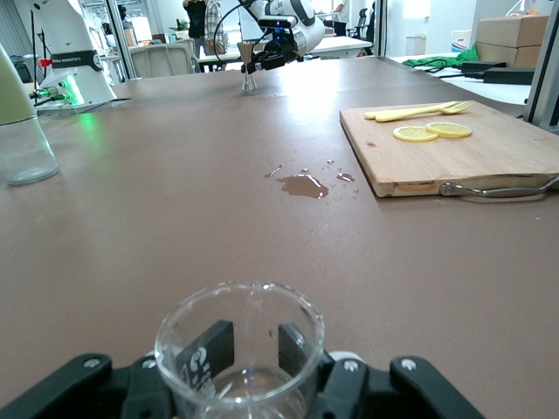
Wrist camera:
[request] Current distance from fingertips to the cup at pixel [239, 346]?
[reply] Around 1.2 centimetres.
